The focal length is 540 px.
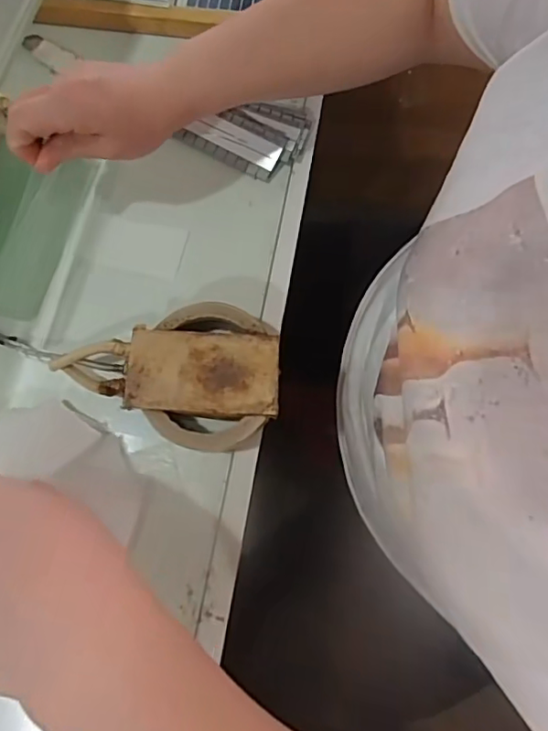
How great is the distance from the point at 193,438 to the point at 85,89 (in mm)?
232

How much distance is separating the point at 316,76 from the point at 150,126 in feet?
0.402

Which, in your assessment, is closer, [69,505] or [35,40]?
[69,505]

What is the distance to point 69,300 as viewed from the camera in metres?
0.416

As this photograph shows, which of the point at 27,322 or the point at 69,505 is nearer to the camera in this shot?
the point at 69,505

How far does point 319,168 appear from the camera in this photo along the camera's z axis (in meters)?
0.998

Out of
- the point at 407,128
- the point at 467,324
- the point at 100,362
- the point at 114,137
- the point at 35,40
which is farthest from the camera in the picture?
the point at 407,128

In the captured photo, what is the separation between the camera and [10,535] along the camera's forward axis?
0.266 metres

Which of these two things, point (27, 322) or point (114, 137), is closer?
point (114, 137)

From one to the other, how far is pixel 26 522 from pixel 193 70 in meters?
0.271

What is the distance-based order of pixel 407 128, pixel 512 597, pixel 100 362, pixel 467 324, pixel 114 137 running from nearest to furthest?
pixel 512 597 < pixel 467 324 < pixel 114 137 < pixel 100 362 < pixel 407 128

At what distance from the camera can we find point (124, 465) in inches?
15.55

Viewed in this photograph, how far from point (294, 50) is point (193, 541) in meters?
0.328

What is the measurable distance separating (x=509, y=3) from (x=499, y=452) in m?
0.239

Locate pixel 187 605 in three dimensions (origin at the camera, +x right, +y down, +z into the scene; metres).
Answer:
(-0.056, 0.137, 0.391)

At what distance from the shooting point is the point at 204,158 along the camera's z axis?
0.440m

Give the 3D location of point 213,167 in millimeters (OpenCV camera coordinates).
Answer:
(-53, -172, 439)

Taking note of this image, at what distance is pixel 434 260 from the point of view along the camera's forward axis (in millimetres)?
318

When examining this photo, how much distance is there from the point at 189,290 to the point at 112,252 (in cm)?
7.1

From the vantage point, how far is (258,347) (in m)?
0.374

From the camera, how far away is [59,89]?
30.3cm

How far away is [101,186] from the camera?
1.386 feet

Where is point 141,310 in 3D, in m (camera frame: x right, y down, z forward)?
(-0.104, -0.047, 0.421)
